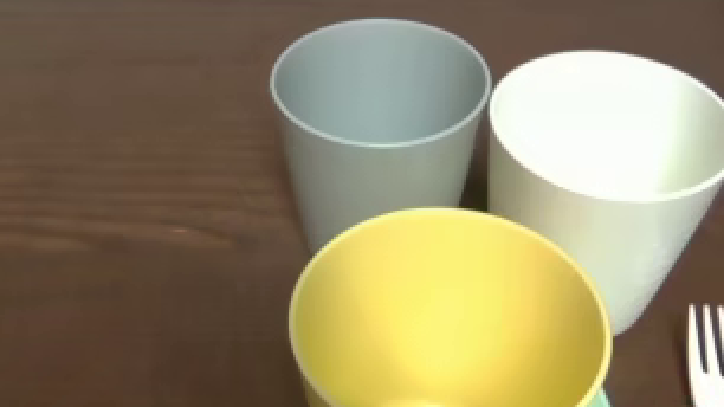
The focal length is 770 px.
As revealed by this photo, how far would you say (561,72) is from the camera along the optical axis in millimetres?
279

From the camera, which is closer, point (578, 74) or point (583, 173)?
point (578, 74)

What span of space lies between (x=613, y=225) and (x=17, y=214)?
0.25m

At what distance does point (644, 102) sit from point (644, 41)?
182 mm

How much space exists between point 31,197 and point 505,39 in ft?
0.89

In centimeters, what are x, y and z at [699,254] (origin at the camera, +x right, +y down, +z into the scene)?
(13.4, 2.0, 32.4)

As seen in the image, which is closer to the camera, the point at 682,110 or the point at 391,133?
the point at 682,110

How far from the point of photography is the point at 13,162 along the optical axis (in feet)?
1.18

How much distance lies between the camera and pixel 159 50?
43.4cm

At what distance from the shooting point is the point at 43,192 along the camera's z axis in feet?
1.13

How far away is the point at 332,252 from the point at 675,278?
0.550 ft

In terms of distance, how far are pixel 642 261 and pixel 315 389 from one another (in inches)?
4.95

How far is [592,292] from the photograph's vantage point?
197mm

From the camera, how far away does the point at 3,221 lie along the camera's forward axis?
0.33 meters

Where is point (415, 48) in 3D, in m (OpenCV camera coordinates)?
(0.019, -0.060, 0.298)

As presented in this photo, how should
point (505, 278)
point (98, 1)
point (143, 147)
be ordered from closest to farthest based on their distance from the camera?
point (505, 278) < point (143, 147) < point (98, 1)

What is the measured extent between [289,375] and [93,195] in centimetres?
13.6

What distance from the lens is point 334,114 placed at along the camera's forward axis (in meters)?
0.31

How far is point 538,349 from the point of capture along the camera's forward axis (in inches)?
8.80

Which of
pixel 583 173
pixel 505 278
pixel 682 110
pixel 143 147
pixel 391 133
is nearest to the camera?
pixel 505 278

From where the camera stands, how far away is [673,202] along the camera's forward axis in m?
0.23

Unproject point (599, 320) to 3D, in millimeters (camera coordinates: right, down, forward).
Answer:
(56, 28, 192)

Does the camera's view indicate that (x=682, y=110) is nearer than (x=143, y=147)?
Yes
